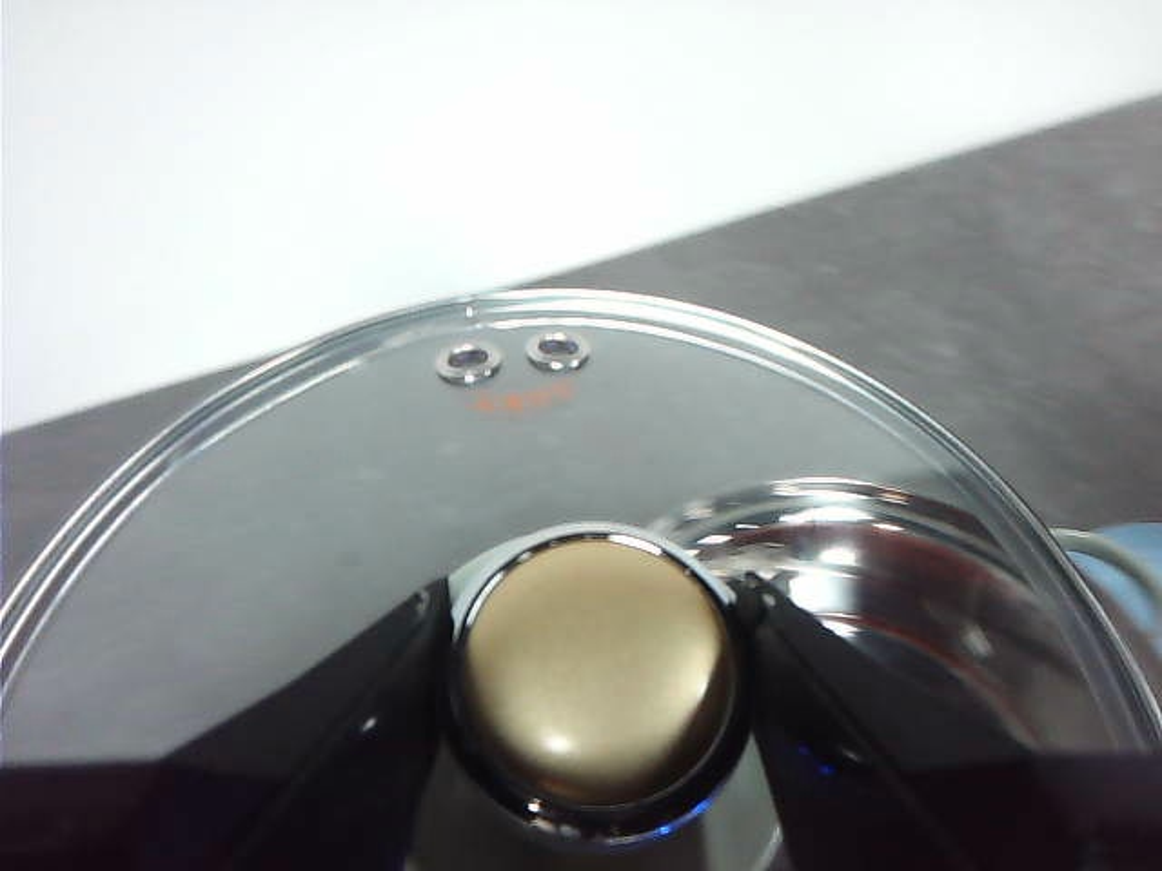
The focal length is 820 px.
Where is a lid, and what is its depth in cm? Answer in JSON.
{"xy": [405, 445], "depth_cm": 67.0}
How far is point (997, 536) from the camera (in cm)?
19.6
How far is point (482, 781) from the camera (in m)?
0.100
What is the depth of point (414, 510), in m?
0.607
